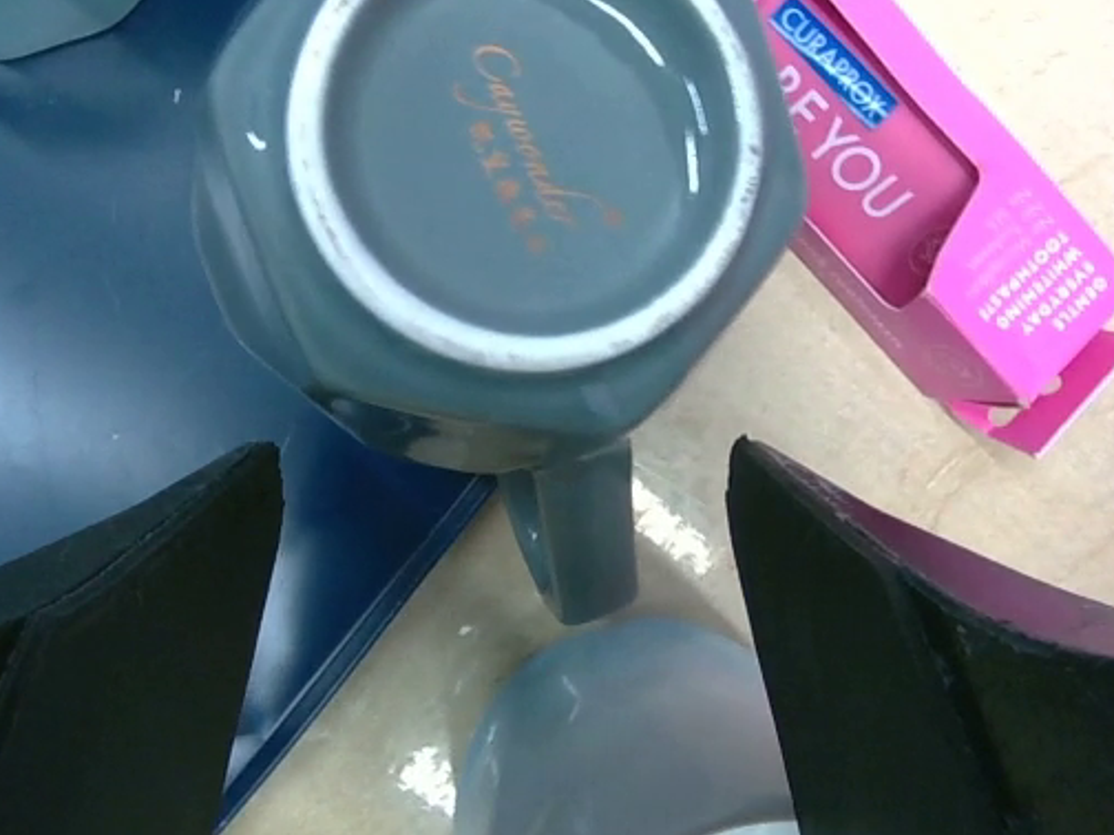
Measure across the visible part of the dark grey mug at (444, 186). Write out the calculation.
Actual span: about 5.7 cm
Endpoints: (211, 83), (735, 314)
Span in the image = sqrt((735 - 211)^2 + (314 - 83)^2) = 573 px
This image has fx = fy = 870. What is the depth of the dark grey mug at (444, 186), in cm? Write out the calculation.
Depth = focal length * actual span / span in the image = 870 * 5.7 / 573 = 8.7 cm
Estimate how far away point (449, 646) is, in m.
0.203
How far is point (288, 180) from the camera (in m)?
0.081
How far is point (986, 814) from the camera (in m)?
0.068
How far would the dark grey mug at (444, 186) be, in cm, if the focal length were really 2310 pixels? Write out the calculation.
Depth = focal length * actual span / span in the image = 2310 * 5.7 / 573 = 23.0 cm
